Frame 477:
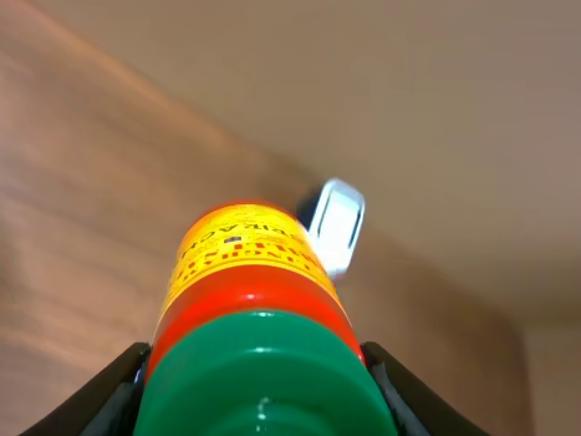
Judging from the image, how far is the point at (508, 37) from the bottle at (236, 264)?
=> ~45.9 cm
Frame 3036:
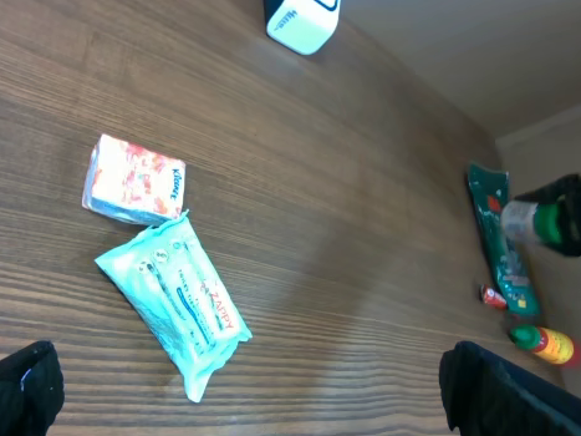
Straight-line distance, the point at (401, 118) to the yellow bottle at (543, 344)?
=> ~44.2 cm
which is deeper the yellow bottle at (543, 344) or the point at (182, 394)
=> The yellow bottle at (543, 344)
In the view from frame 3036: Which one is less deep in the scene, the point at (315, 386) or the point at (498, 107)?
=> The point at (315, 386)
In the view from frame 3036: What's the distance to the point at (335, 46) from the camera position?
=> ~64.0 cm
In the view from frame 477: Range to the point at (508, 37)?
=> ~43.3 cm
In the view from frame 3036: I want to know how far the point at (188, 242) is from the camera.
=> ~31.0 cm
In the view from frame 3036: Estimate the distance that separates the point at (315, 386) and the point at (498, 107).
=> ~79.3 cm
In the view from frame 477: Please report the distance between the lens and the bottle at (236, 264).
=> ~9.0 cm
